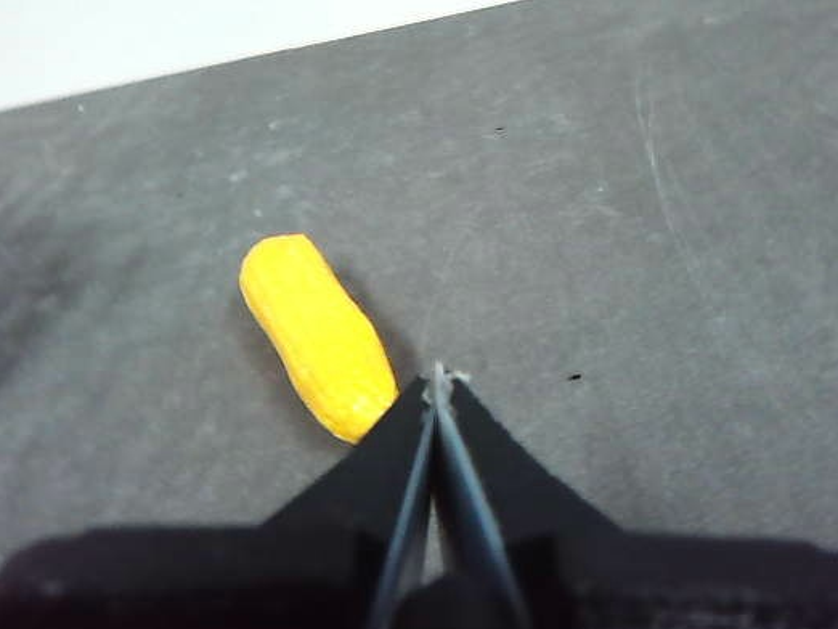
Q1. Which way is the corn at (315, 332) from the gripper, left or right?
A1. left

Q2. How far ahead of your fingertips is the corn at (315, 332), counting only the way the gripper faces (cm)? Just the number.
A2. 14.2

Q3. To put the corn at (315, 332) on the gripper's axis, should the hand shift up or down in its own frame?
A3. down

